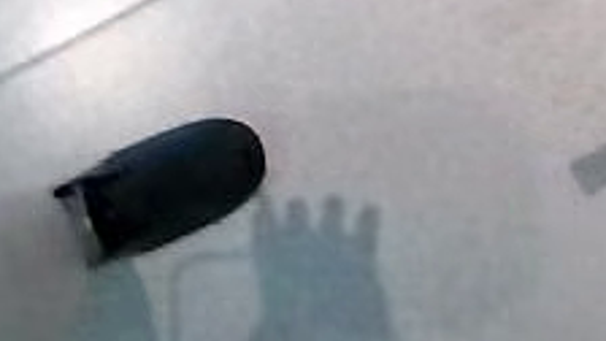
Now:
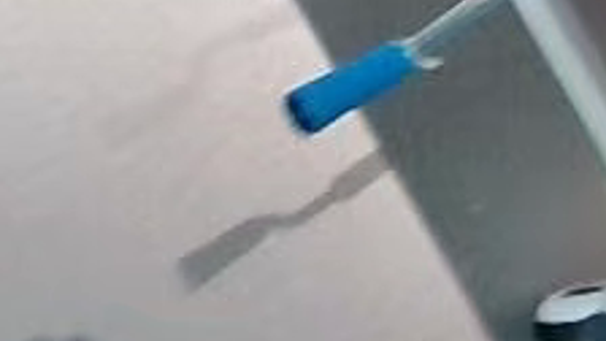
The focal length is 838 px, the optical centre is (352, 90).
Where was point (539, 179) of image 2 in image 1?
out of view
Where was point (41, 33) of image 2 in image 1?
out of view
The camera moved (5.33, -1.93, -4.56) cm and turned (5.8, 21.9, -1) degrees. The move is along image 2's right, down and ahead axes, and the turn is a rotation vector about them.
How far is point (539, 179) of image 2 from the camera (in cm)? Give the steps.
Match in image 1: out of view, so can't triangulate
Depth by eye ≈ 81.9 cm
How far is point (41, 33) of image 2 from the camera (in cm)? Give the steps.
Match in image 1: out of view, so can't triangulate
Depth by eye ≈ 62.8 cm
